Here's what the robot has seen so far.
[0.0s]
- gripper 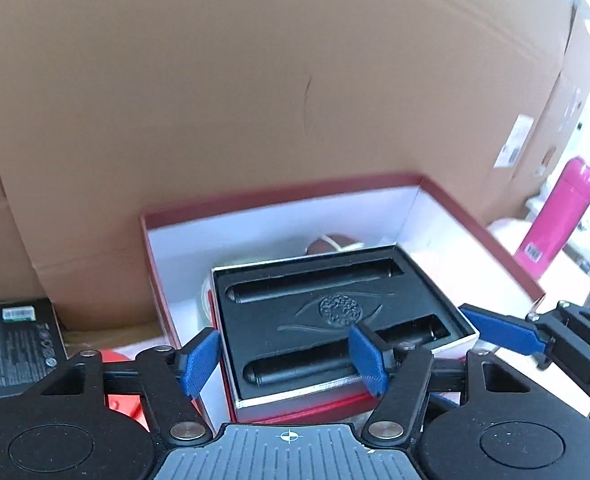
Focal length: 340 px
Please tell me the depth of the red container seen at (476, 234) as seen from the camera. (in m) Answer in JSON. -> {"answer_m": 0.299}
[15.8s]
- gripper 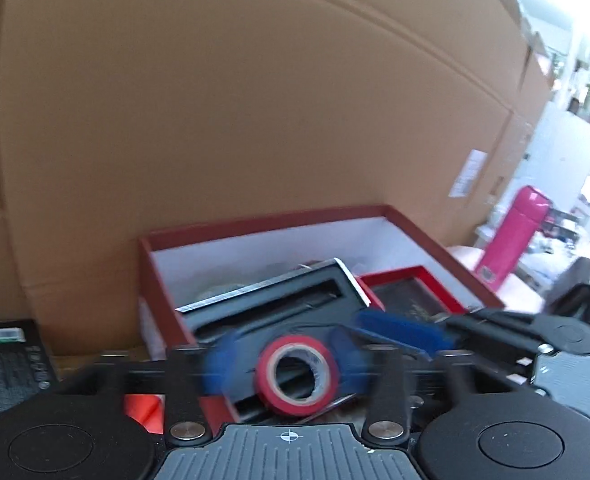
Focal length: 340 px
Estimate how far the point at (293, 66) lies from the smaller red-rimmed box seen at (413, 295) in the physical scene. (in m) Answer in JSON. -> {"answer_m": 0.247}
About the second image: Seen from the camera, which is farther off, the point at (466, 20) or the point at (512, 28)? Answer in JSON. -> {"answer": "point at (512, 28)"}
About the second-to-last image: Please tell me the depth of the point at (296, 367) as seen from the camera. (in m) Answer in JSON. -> {"answer_m": 0.138}
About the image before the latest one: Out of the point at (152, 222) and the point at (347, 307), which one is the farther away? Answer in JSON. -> {"answer": "point at (152, 222)"}
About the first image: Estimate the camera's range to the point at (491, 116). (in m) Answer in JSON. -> {"answer_m": 0.364}
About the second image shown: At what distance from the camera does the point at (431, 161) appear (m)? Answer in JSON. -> {"answer_m": 0.416}
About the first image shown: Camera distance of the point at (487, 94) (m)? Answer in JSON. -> {"answer_m": 0.331}
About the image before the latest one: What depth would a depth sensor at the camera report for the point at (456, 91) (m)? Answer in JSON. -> {"answer_m": 0.302}
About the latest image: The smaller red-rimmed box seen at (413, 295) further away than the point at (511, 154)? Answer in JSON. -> {"answer": false}
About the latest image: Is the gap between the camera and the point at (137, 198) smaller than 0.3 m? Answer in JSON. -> {"answer": true}
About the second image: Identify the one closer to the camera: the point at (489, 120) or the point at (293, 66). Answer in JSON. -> {"answer": "point at (293, 66)"}
